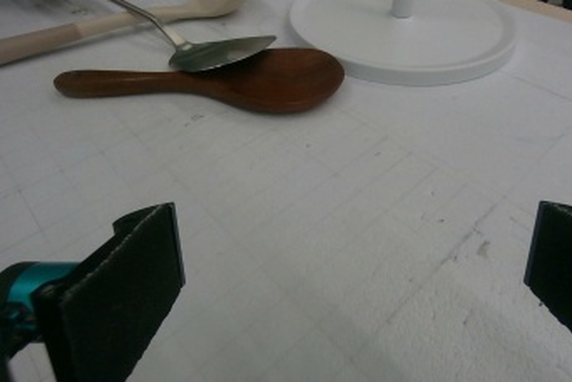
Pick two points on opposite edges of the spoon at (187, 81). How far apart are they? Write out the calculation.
Physical size: about 20.8 cm
Edge pixels: (54, 81), (342, 81)
Apparent size = 342 - 54 = 288 px
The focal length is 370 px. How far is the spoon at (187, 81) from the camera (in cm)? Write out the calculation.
Distance from the camera = focal length * physical size / apparent size = 370 * 20.8 / 288 = 26.7 cm
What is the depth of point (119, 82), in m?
0.261
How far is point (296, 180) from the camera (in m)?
0.214
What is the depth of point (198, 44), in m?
0.311
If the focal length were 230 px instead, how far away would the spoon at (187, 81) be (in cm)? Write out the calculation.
Distance from the camera = focal length * physical size / apparent size = 230 * 20.8 / 288 = 16.6 cm
